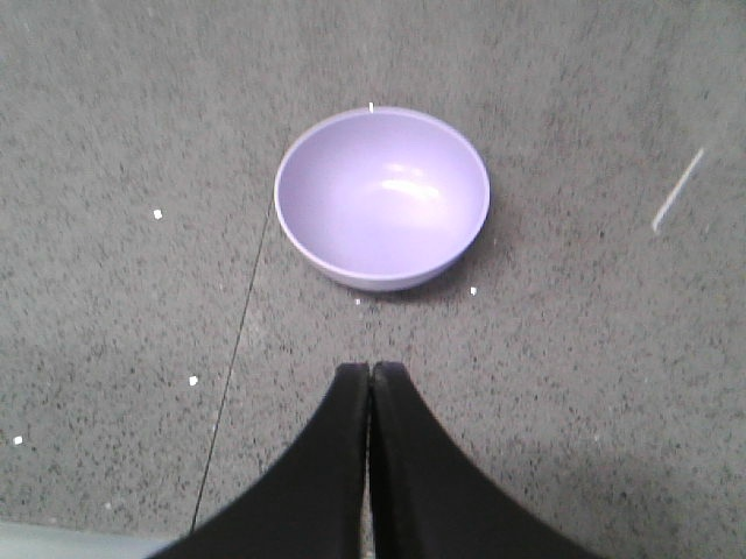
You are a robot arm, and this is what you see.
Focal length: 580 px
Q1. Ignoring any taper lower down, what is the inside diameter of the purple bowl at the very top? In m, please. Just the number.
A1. 0.125

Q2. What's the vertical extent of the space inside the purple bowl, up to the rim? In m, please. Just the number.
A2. 0.047

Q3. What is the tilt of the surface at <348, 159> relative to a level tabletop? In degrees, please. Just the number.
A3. 59

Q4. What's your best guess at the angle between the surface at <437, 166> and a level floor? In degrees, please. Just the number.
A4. 63

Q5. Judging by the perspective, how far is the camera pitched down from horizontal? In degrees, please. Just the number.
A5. 61

